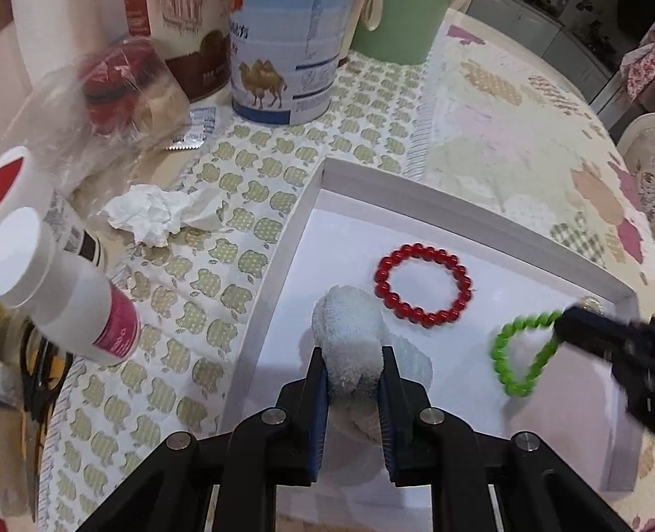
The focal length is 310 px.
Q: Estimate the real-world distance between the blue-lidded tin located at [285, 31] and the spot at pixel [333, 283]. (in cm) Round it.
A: 18 centimeters
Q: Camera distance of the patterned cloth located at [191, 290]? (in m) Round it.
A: 0.18 meters
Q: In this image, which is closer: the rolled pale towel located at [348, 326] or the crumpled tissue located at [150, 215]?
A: the rolled pale towel
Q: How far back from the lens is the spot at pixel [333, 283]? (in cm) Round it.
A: 20 centimeters
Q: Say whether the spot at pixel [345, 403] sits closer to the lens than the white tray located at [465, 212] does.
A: yes
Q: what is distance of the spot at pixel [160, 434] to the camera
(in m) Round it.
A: 0.15 meters
